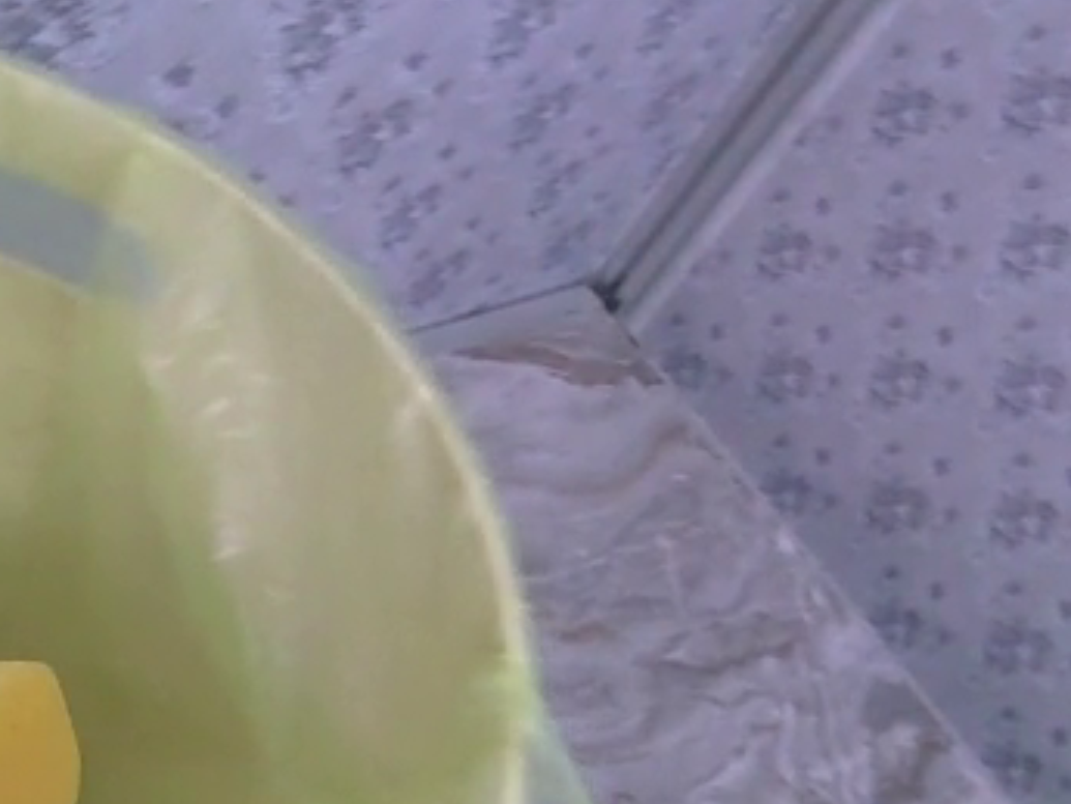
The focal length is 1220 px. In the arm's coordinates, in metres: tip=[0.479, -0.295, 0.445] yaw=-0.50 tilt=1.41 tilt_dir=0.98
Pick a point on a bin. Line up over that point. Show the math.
Bin: at (464, 771)
Where the gripper would land: below the image
Offset right in the image ≈ 0.031 m
Offset up in the image ≈ 0.075 m
Image right, in the arm's axes = (cos(yaw), sin(yaw)) = (cos(-0.50), sin(-0.50)) = (0.878, -0.479)
Image up, in the arm's axes = (-sin(yaw), cos(yaw)) = (0.479, 0.878)
Move = offset right · image right + offset up · image up = 0.031 · (0.878, -0.479) + 0.075 · (0.479, 0.878) = (0.063, 0.051) m
Target = tip + move = (0.479, -0.295) + (0.063, 0.051) = (0.542, -0.244) m
Distance to move = √(0.063² + 0.051²) = 0.081 m
Lined up before the move (within 0.02 m)? 0.081 ≥ 0.02, so no
